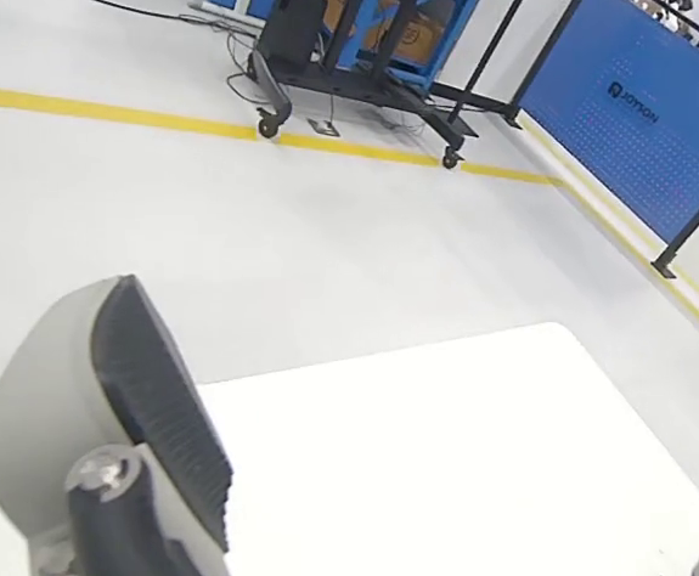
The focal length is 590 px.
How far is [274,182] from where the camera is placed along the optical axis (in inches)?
82.73

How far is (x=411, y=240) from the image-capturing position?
86.07 inches

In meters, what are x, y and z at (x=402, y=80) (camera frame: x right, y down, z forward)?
(0.269, -1.055, 2.969)

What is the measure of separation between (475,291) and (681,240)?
167.0 cm

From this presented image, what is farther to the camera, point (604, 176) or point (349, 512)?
point (604, 176)

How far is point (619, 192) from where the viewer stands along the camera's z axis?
3.31 m

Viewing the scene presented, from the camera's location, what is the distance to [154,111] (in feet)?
7.02

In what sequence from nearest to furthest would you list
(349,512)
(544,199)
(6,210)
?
(349,512) < (6,210) < (544,199)

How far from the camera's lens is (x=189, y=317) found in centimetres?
150.5

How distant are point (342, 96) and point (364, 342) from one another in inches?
54.40

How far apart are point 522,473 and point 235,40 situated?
2731 millimetres

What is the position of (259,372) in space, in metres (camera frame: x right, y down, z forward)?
(-0.211, 0.202, 1.451)

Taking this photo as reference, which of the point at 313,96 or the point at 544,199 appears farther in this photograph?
the point at 544,199

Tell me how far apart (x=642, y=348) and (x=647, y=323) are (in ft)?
0.78

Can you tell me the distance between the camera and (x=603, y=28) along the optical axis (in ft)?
10.72

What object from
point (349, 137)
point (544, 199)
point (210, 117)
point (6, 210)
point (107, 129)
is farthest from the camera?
point (544, 199)

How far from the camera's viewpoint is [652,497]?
62.2 cm

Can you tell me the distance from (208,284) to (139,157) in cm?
55.7

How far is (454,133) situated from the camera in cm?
280.1

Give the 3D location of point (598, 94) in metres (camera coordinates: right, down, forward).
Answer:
(1.504, -1.196, 3.337)

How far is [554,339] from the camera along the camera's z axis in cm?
77.9

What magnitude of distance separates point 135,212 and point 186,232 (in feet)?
0.46

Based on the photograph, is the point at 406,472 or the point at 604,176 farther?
the point at 604,176
